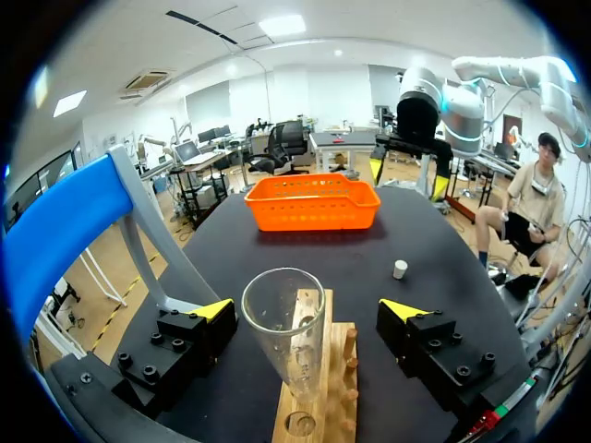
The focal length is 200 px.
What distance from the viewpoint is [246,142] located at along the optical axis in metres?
2.229

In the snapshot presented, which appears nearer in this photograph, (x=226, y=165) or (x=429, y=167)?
(x=429, y=167)

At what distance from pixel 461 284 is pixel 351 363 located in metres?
0.272

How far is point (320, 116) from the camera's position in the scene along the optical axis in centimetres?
434.6

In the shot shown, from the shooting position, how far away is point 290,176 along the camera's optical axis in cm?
50.9

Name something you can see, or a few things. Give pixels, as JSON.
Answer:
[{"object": "wooden rack", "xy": [343, 368]}, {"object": "clear glass test tube", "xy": [284, 323]}]

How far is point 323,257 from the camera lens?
36.8 centimetres

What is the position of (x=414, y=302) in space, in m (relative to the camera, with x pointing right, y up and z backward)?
(0.169, -0.111, -0.256)

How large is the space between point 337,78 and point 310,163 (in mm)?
2537

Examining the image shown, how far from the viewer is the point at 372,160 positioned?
0.274 m

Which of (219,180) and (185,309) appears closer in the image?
(185,309)

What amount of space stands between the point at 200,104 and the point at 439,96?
6285 millimetres

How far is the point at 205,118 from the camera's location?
14.959 feet

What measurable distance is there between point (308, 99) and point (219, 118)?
260.1cm

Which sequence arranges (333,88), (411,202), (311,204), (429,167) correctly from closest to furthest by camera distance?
(311,204) < (411,202) < (429,167) < (333,88)

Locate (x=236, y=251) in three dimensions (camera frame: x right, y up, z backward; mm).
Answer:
(-146, -44, -400)

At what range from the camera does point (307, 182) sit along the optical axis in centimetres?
51.3

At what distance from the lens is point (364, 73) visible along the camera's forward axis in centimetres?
360.9
